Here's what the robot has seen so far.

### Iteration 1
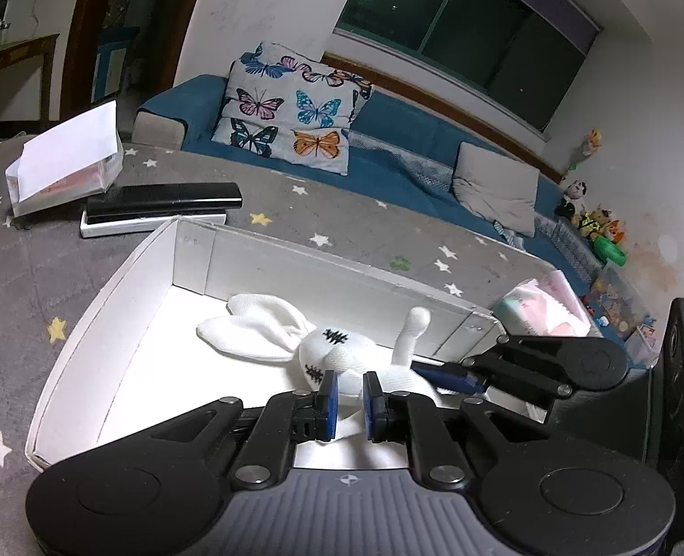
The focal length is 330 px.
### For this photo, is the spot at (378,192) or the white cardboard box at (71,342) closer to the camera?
white cardboard box at (71,342)

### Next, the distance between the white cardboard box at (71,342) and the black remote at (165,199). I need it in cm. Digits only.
20.2

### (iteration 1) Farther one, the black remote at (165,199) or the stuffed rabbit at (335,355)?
black remote


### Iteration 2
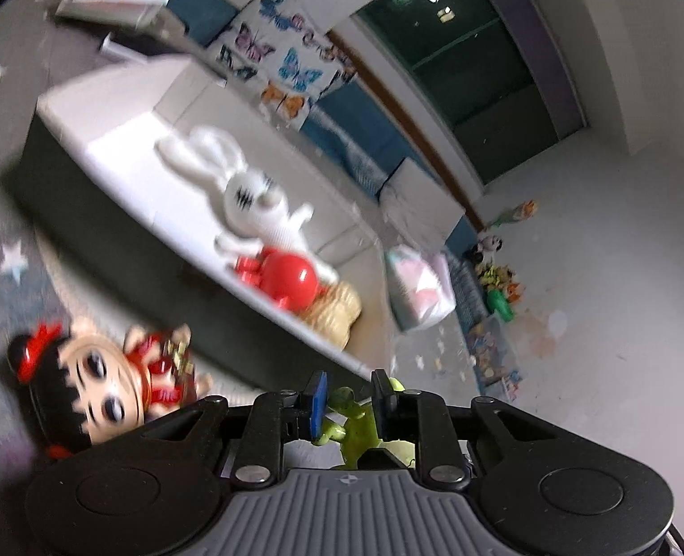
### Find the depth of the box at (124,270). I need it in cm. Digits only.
15.0

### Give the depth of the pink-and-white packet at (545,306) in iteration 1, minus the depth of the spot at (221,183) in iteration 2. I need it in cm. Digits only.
8.7

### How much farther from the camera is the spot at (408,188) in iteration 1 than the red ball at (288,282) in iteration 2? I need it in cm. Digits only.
133.4

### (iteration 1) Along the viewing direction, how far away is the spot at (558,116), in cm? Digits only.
225.4

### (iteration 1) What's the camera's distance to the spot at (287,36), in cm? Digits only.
141.5

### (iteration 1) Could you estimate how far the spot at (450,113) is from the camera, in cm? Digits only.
197.6

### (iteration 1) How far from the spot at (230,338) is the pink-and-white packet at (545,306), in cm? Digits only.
35.0

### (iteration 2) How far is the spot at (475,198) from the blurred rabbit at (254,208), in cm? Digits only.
305.1

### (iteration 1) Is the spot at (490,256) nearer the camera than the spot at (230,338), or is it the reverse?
spot at (230,338)

